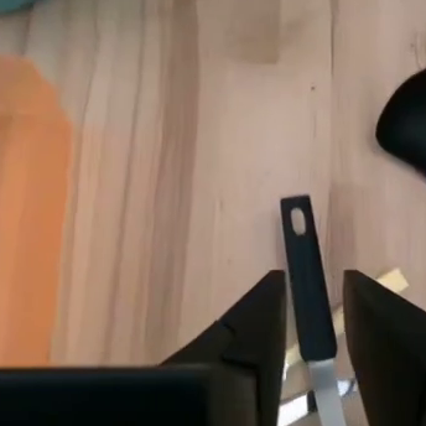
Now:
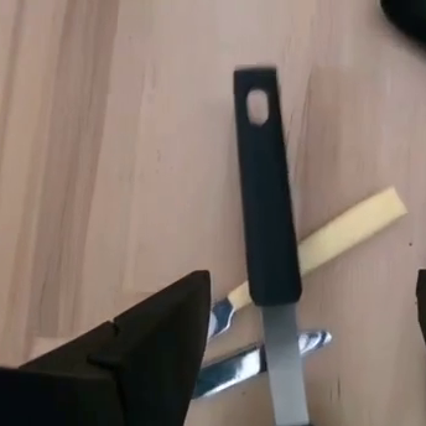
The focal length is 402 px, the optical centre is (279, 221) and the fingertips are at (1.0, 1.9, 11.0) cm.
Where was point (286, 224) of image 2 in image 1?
[324, 302]
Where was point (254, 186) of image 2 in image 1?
[300, 277]
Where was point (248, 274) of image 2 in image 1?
[298, 338]
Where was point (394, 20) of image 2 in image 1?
[387, 149]
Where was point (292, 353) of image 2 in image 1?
[334, 394]
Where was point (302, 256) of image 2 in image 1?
[336, 323]
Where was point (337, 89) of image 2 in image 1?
[350, 199]
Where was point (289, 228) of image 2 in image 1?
[326, 304]
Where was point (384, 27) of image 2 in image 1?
[381, 153]
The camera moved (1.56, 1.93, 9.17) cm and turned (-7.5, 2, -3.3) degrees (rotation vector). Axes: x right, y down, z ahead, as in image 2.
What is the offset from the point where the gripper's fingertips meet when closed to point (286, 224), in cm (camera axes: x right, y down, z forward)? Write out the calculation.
In image 1: (324, 302)
Lens distortion: small
Without the rotation = (324, 302) rotated by (7.5, -2, 3.3) degrees = (306, 250)
Parallax in y = 250 - 224 = 26 px
Pixels from centre = 250 - 221 = 29 px
Depth = (focal length · move down - pixels from centre · move ahead) / parallax = (402 · 1.93 - 29 · 9.17) / 26 = (775.86 - 265.93) / 26 = 509.93 / 26 = 19.6 cm
Right of the camera = (x - centre x) · depth / focal length = (286 - 279) · 19.6 / 402 = 0.3 cm
Down from the camera = (y - centre y) · depth / focal length = (224 - 221) · 19.6 / 402 = 0.1 cm
Offset = (right, down, depth) - fingertips = (0.3, 0.1, 19.6) - (1.0, 1.9, 11.0) = (-0.7, -1.8, 8.6) cm
Between the fingers? no
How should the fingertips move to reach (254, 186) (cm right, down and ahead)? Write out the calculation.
In image 1: (300, 277)
Lens distortion: small
Without the rotation = (300, 277) rotated by (7.5, -2, 3.3) degrees = (284, 225)
Parallax in y = 225 - 186 = 39 px
Pixels from centre = 225 - 221 = 4 px
Depth = (focal length · move down - pixels from centre · move ahead) / parallax = (402 · 1.93 - 4 · 9.17) / 39 = (775.86 - 36.68) / 39 = 739.18 / 39 = 19.0 cm
Right of the camera = (x - centre x) · depth / focal length = (254 - 279) · 19.0 / 402 = -1.2 cm
Down from the camera = (y - centre y) · depth / focal length = (186 - 221) · 19.0 / 402 = -1.7 cm
Offset = (right, down, depth) - fingertips = (-1.2, -1.7, 19.0) - (1.0, 1.9, 11.0) = (-2.2, -3.6, 8.0) cm
Between the fingers? no
